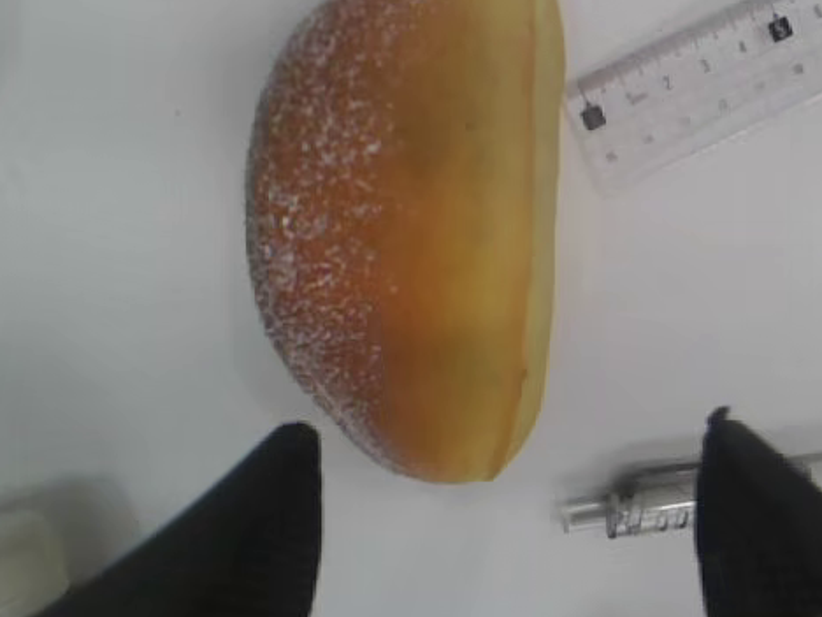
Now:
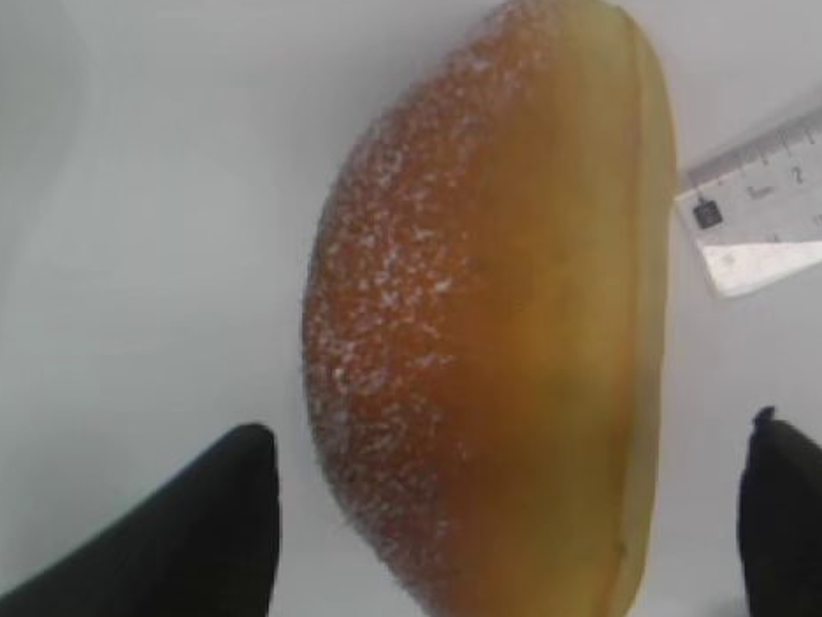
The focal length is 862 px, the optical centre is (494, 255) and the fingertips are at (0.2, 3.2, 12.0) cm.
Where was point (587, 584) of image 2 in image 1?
[495, 404]
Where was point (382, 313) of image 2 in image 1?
[321, 171]
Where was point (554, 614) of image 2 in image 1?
[467, 433]
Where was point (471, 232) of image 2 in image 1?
[396, 104]
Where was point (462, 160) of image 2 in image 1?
[387, 45]
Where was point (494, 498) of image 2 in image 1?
[419, 325]
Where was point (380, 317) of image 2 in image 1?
[320, 174]
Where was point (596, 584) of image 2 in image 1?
[502, 404]
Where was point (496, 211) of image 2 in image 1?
[416, 90]
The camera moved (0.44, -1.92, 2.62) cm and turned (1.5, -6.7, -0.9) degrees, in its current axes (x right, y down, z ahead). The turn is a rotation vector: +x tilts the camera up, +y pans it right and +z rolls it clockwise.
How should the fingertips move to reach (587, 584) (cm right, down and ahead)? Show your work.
Same point in image 1: (495, 404)
Lens distortion: small
Corrected for the turn = (495, 404) rotated by (-1.5, 6.7, 0.9) degrees = (594, 429)
Shift in y = 429 - 584 = -155 px
Pixels from centre = 429 - 255 = 174 px
Depth = (focal length * move down - pixels from centre * move ahead) / shift = (862 * (-1.92) - 174 * 2.62) / (-155) = (-1655.04 - 455.88) / (-155) = -2110.92 / (-155) = 13.6 cm
Right of the camera = (x - centre x) * depth / focal length = (587 - 494) * 13.6 / 862 = 1.5 cm
Down from the camera = (y - centre y) * depth / focal length = (584 - 255) * 13.6 / 862 = 5.2 cm
From the fingertips = (right, down, depth) - fingertips = (1.5, 5.2, 13.6) - (0.2, 3.2, 12.0) = (1.3, 2.0, 1.6) cm
Is that point where the fingertips would close? no
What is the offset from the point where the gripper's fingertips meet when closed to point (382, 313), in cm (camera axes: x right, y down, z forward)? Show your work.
Same point in image 1: (321, 171)
Lens distortion: small
Corrected for the turn = (321, 171) rotated by (-1.5, 6.7, 0.9) degrees = (425, 193)
Shift in y = 193 - 313 = -120 px
Pixels from centre = 193 - 255 = -62 px
Depth = (focal length * move down - pixels from centre * move ahead) / shift = (862 * (-1.92) - (-62) * 2.62) / (-120) = (-1655.04 - (-162.44)) / (-120) = -1492.6 / (-120) = 12.4 cm
Right of the camera = (x - centre x) * depth / focal length = (382 - 494) * 12.4 / 862 = -1.6 cm
Down from the camera = (y - centre y) * depth / focal length = (313 - 255) * 12.4 / 862 = 0.8 cm
From the fingertips = (right, down, depth) - fingertips = (-1.6, 0.8, 12.4) - (0.2, 3.2, 12.0) = (-1.8, -2.4, 0.4) cm
Is that point where the fingertips would close? no
